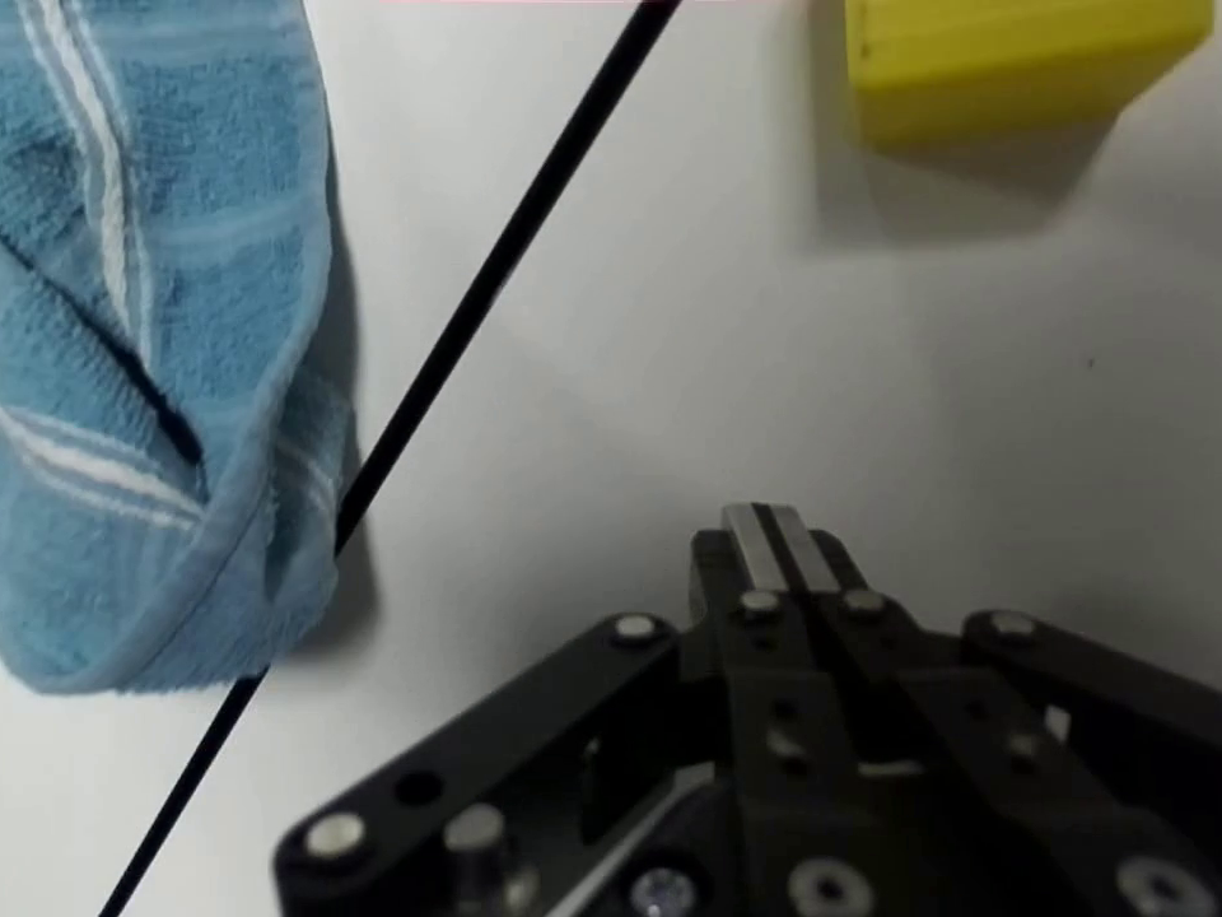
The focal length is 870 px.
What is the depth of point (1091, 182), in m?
0.17
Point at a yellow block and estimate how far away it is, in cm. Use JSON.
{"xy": [968, 68], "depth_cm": 13.9}
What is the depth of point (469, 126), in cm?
21.3
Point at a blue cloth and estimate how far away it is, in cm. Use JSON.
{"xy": [63, 227], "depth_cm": 21.2}
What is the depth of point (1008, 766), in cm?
8.6
